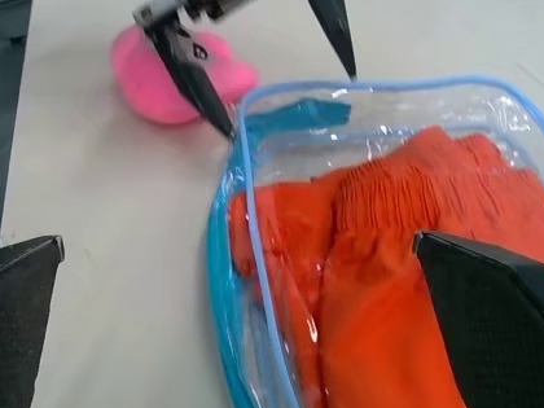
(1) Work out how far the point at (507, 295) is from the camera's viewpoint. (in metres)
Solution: Somewhere near 0.077m.
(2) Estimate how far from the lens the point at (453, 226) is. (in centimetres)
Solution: Somewhere near 23.8cm.
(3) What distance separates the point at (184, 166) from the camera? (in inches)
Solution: It's 12.2in away.
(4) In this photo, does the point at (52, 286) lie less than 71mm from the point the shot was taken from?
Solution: no
